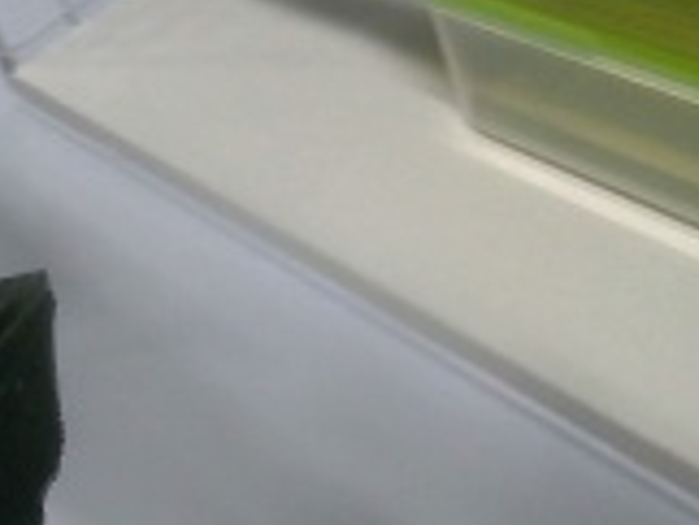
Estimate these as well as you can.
Can you see whether point [54, 36] or point [301, 167] is farther from the camera?
point [54, 36]
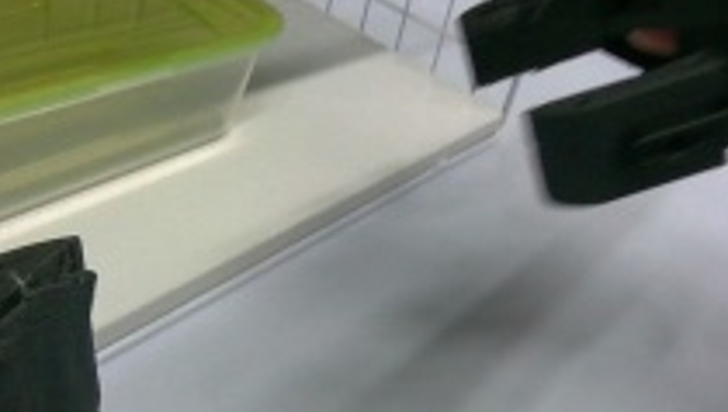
Can you see whether point [22, 382] or point [390, 102] is farther from the camera?
point [390, 102]
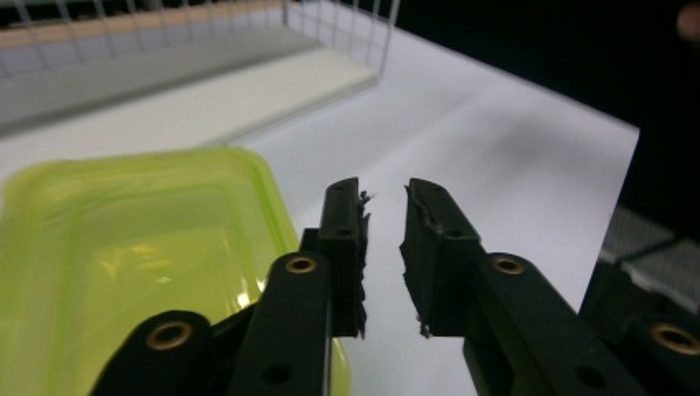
Can you see whether point [104, 329] or the container @ [124, 248] is farther from the camera?
the container @ [124, 248]
